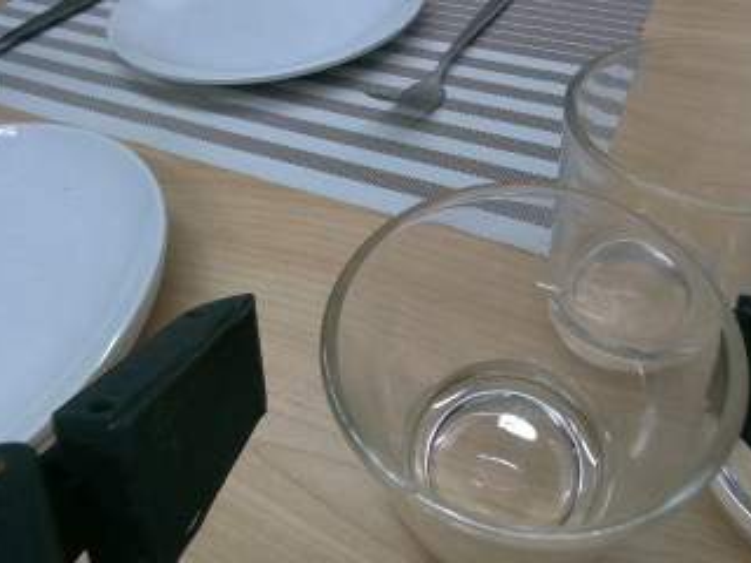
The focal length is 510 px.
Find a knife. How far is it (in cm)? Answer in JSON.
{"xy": [10, 41], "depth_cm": 33.6}
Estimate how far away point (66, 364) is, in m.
0.178
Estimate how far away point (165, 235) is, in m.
0.192
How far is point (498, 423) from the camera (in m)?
0.157
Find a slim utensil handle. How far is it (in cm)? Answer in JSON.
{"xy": [463, 41], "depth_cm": 31.3}
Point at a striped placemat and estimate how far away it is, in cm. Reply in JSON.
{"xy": [296, 132], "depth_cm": 26.8}
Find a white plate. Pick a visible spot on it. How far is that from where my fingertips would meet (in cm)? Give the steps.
Where the fingertips would meet: pixel (486, 319), depth ≈ 11.2 cm
White plate: pixel (205, 41), depth ≈ 32.7 cm
Forward = object depth − fingertip depth = 32.7 − 11.2 = 21.5 cm
Right of the fingertips ≈ -16.4 cm
Down from the fingertips ≈ -16.4 cm
Total distance = √(forward² + right² + down²) = √(21.5² + (-16.4)² + (-16.4)²) = 31.6 cm
